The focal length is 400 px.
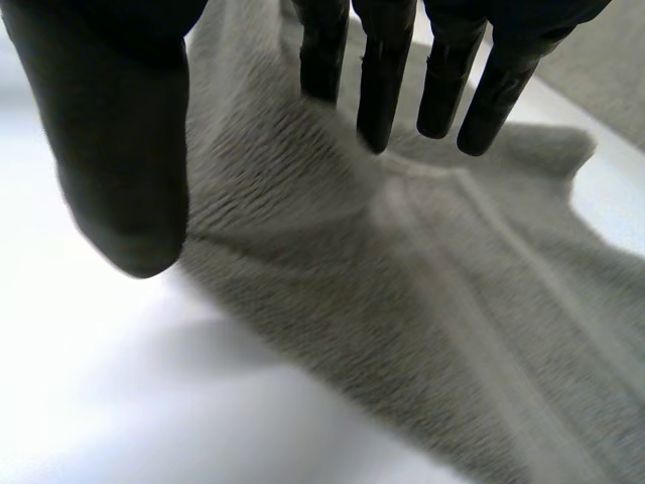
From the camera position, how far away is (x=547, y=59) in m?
0.693

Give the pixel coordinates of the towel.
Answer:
[423,301]

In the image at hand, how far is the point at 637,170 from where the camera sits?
514mm

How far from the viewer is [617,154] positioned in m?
0.540

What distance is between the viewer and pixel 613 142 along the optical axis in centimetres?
57.7

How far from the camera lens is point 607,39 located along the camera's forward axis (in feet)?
2.017

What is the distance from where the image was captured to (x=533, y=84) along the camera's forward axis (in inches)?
26.62

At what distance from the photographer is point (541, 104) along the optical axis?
609mm

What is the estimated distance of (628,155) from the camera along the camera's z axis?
0.553 m
